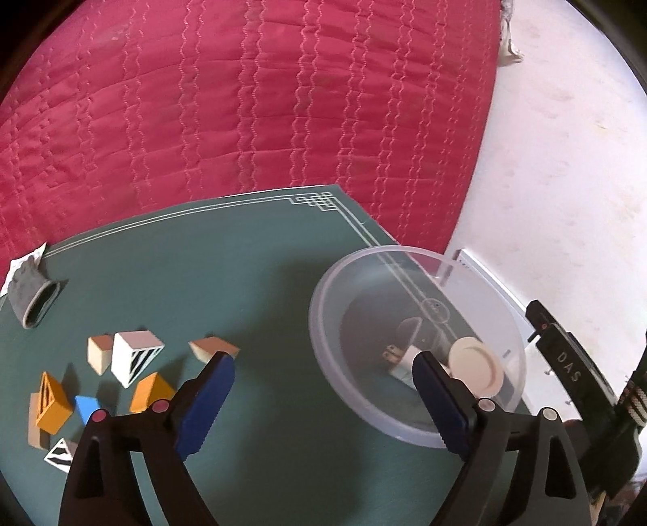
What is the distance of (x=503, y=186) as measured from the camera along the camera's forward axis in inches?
22.72

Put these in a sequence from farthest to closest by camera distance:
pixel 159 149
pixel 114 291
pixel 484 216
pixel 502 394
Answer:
pixel 484 216, pixel 159 149, pixel 114 291, pixel 502 394

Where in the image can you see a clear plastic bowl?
(324, 295)

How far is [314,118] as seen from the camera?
0.386 m

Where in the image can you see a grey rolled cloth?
(35, 295)

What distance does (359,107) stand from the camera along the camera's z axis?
39.6 cm

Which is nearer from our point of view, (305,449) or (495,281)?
(305,449)

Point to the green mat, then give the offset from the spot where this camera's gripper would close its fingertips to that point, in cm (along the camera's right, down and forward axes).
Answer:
(201,283), offset (-13.7, -3.6, 12.5)

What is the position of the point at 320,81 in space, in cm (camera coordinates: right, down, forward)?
(-0.7, -36.2, 33.4)

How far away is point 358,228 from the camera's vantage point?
1.211 feet

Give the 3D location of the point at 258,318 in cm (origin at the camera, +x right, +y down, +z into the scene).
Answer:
(-6.4, 3.3, 23.3)

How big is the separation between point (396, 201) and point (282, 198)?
314 millimetres

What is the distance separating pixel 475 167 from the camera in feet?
2.097

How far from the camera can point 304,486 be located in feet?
0.426

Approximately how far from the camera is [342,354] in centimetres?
20.9

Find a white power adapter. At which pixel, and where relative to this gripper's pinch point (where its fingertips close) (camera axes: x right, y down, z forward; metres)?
(404, 362), offset (0.063, 0.026, 0.052)

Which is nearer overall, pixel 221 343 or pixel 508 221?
pixel 221 343

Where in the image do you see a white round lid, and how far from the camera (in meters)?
(474, 365), 0.192 meters

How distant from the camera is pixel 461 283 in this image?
0.273 metres

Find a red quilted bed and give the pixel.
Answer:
(242, 101)

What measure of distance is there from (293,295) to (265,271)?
4.9 centimetres

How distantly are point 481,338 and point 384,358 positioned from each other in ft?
0.429

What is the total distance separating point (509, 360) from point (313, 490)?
0.742 feet
